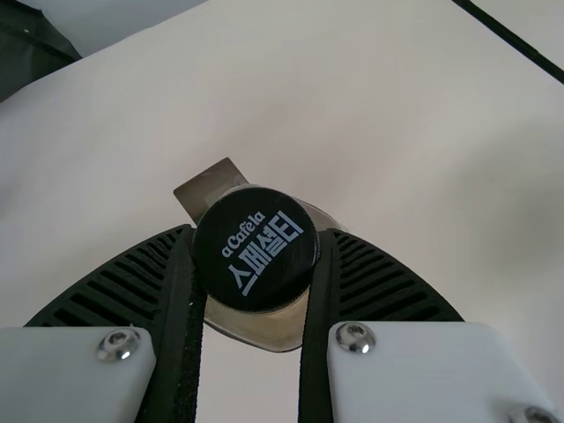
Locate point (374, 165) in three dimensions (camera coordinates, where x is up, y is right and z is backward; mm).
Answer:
(40, 91, -335)

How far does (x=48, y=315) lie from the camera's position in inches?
3.11

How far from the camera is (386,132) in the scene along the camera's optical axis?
1.148 ft

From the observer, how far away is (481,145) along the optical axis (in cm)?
34.7

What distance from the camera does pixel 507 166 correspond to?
33.8 cm

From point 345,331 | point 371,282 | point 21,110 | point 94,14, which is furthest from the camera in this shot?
point 94,14

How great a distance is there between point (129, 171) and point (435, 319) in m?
0.312

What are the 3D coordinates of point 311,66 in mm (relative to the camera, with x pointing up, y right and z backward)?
(155, 33, -381)

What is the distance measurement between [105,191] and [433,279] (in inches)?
12.02

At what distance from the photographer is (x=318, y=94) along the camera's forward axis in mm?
366

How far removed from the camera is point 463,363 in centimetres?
6.3

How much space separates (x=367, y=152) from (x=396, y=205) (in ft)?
0.198

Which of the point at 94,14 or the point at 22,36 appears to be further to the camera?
the point at 94,14

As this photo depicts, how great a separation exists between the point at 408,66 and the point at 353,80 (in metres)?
0.068

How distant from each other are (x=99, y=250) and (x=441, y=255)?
299mm

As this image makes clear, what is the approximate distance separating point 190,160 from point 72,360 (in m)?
0.283

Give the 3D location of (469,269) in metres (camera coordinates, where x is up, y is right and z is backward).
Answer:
(-0.055, 0.164, -0.298)

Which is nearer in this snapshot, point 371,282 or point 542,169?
point 371,282

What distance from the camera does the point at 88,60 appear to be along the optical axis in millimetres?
378

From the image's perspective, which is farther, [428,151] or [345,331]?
[428,151]

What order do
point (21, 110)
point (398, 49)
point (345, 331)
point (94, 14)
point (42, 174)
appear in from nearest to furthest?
1. point (345, 331)
2. point (42, 174)
3. point (21, 110)
4. point (398, 49)
5. point (94, 14)

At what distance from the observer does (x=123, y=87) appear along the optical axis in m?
0.365

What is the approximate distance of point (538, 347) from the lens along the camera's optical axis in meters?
0.275
